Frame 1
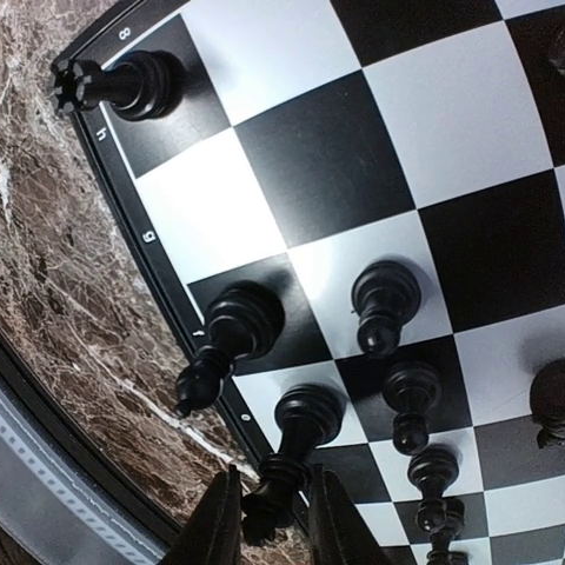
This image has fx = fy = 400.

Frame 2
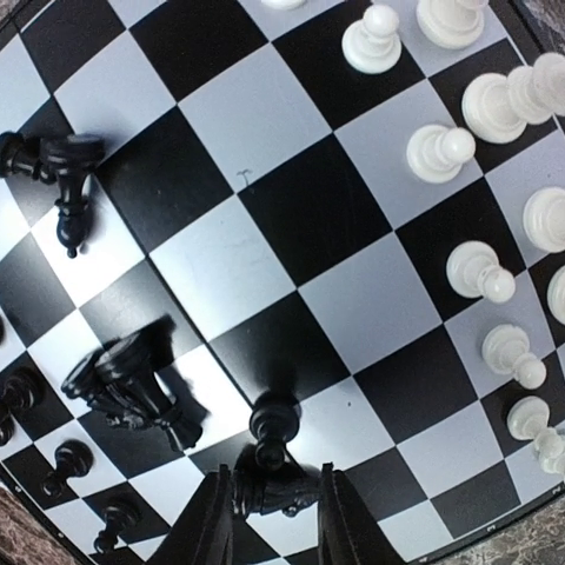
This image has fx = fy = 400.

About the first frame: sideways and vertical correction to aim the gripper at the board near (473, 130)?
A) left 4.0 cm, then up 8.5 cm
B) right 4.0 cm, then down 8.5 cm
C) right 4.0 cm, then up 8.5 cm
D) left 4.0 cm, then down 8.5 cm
C
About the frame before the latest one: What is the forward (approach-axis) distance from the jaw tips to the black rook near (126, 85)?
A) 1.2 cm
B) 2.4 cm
B
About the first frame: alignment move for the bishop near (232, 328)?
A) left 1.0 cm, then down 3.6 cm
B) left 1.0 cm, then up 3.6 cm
B
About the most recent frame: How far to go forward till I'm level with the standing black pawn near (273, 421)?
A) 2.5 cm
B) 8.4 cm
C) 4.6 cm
A
